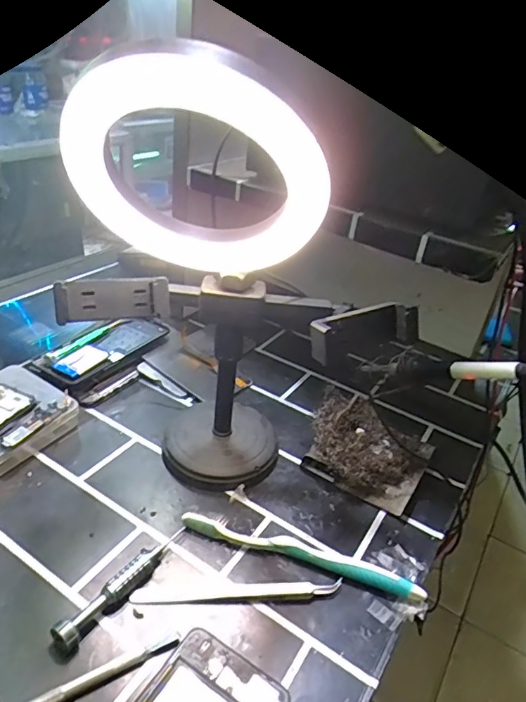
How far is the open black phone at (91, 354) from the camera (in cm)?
57.1
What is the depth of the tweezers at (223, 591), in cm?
35.6
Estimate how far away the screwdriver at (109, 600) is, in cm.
35.2
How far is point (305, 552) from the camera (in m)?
0.379
